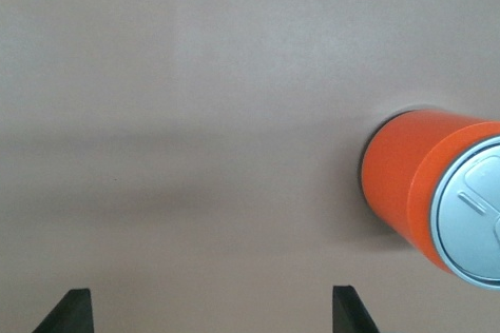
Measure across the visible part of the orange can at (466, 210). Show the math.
True span ~ 16.7 cm
Edges: (456, 274), (483, 119)
Span in pixels = sqrt((483 - 456)**2 + (274 - 119)**2) = 157 px
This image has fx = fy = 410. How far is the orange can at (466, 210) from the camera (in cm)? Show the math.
Depth = focal length * true span / span in pixels = 410 * 16.7 / 157 = 43.6 cm
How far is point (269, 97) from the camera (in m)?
0.588
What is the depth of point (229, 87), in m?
0.585
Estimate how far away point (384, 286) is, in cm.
63.5
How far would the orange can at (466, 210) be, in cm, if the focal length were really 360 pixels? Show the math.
Depth = focal length * true span / span in pixels = 360 * 16.7 / 157 = 38.3 cm
